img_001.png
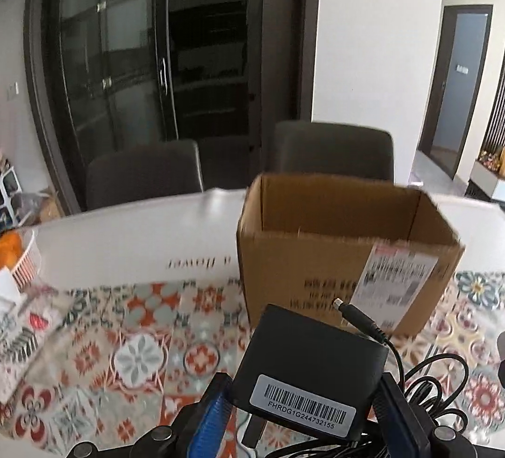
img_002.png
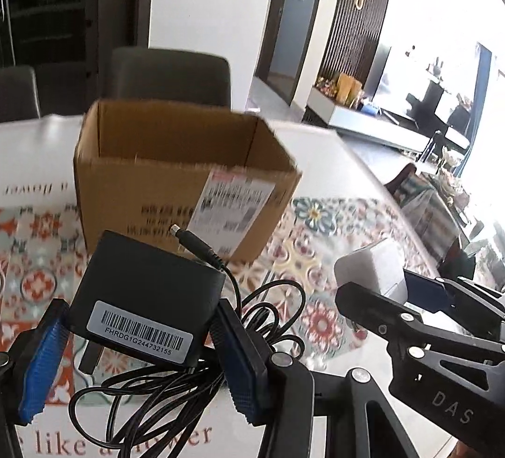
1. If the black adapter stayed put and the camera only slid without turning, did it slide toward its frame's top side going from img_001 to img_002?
no
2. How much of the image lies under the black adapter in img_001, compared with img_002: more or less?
less
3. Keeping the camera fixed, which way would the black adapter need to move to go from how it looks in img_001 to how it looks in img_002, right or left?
left
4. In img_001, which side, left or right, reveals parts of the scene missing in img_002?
left
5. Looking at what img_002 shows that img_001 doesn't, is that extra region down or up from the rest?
down
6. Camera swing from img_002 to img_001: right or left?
left
